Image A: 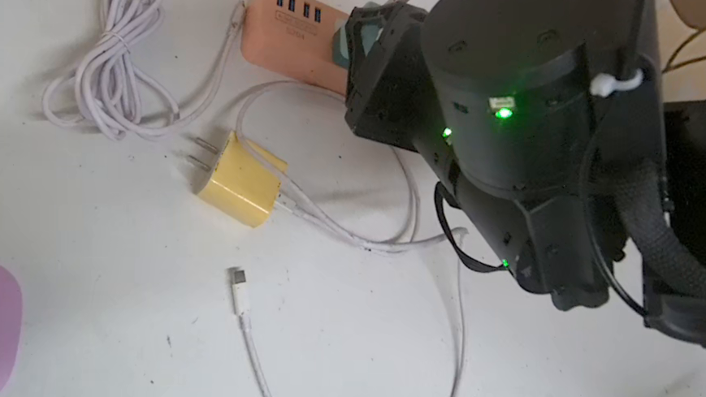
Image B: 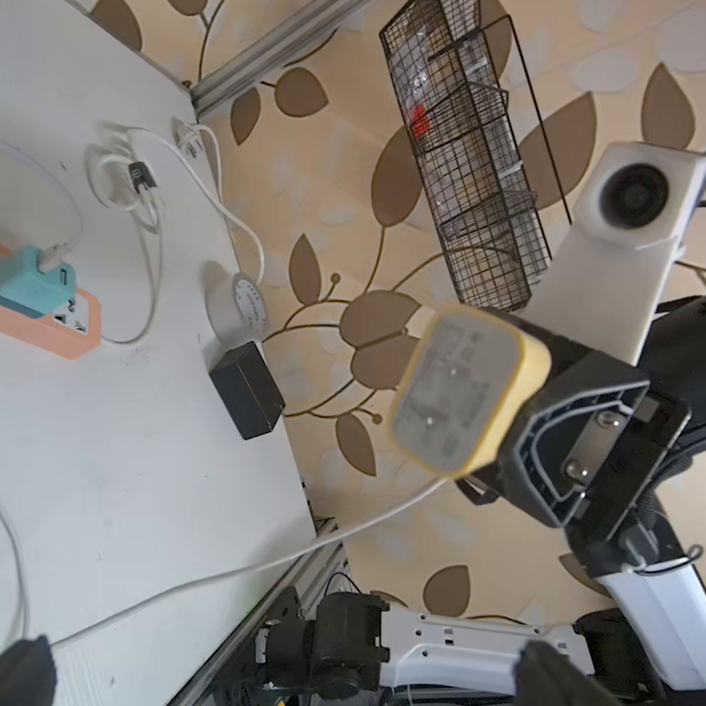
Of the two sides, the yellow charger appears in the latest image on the right.
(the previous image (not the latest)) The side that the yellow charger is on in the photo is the left.
